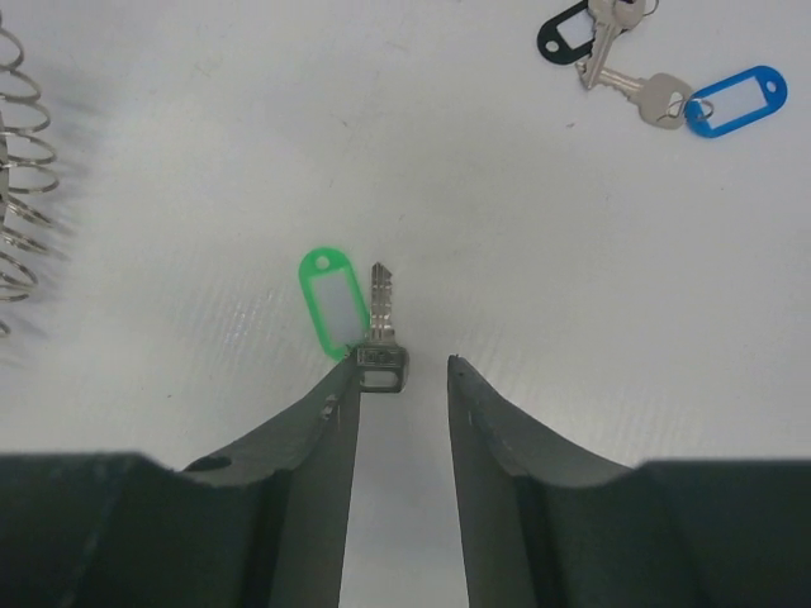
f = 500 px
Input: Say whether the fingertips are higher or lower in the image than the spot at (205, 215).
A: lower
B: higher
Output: A
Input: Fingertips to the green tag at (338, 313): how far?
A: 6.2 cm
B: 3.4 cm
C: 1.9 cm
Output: A
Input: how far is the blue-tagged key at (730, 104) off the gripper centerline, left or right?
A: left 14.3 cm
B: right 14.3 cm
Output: B
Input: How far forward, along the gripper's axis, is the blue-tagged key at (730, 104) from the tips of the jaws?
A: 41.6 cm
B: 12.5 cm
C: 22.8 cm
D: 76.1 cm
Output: B
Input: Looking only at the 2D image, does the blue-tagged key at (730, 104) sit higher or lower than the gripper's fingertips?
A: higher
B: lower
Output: A
